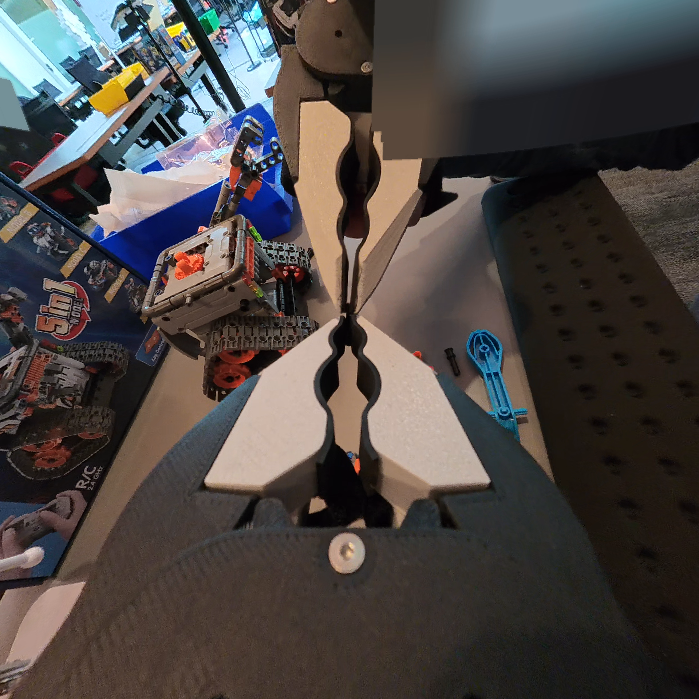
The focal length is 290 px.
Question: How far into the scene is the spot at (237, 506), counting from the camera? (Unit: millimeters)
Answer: The camera is 59 millimeters from the spot at (237, 506).

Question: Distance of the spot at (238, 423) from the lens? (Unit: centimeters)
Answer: It's roughly 7.8 centimeters from the lens.

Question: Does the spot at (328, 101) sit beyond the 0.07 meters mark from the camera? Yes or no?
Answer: yes

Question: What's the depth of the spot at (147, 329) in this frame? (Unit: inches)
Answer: It's roughly 14.6 inches from the lens.

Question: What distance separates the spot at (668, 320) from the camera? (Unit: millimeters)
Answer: It's 189 millimeters away.

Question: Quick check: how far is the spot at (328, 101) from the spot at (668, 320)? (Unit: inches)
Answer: Estimated: 9.6 inches.

